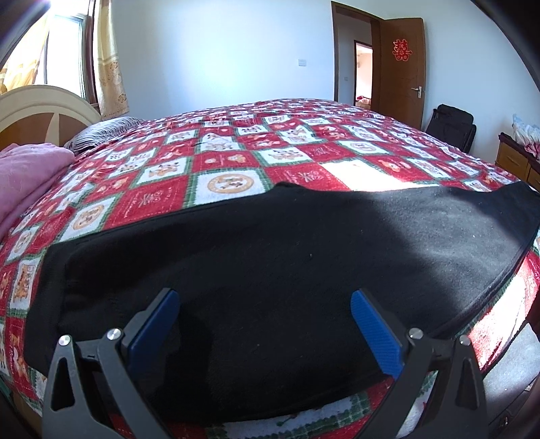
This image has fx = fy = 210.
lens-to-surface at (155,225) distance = 14.1 cm
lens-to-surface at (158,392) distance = 7.1 cm
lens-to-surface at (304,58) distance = 176.1 cm
